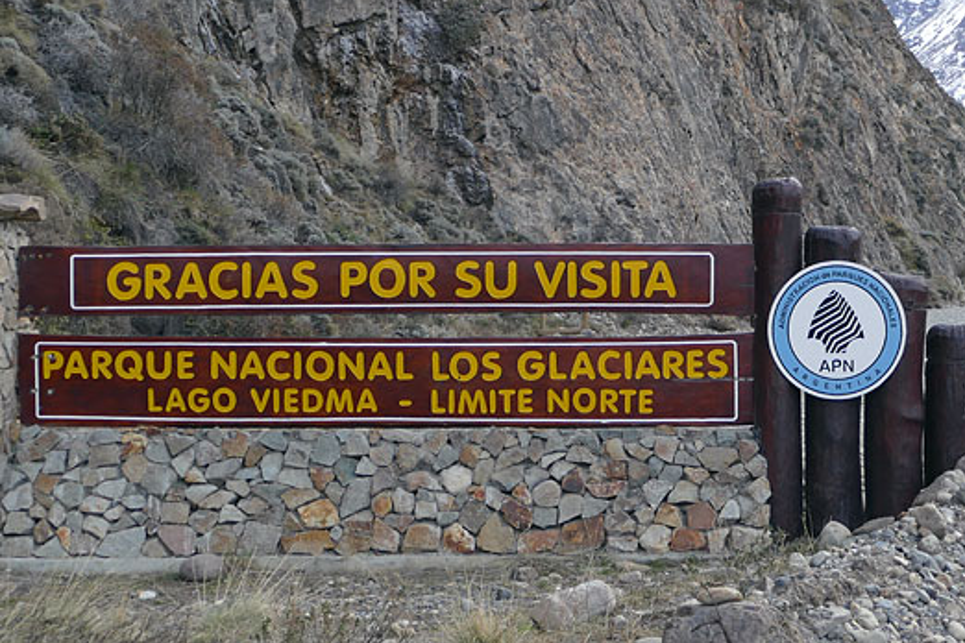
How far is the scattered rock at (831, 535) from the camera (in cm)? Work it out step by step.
Edge pixels: (816, 538), (851, 537)
Real size ≈ 21.0 cm
Apparent size = √((851 - 816)² + (538 - 537)²) = 35 px
Focal length ≈ 1150 px
Depth = focal length · real size / apparent size = 1150 · 21.0 / 35 = 690.0 cm
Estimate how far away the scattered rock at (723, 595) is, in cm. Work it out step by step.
Edge pixels: (696, 598), (742, 593)
Real size ≈ 22.3 cm
Apparent size = √((742 - 696)² + (598 - 593)²) = 46 px
Depth = focal length · real size / apparent size = 1150 · 22.3 / 46 = 557.5 cm
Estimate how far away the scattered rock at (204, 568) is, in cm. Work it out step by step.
Edge pixels: (177, 572), (226, 565)
Real size ≈ 30.2 cm
Apparent size = √((226 - 177)² + (572 - 565)²) = 49 px
Depth = focal length · real size / apparent size = 1150 · 30.2 / 49 = 708.8 cm
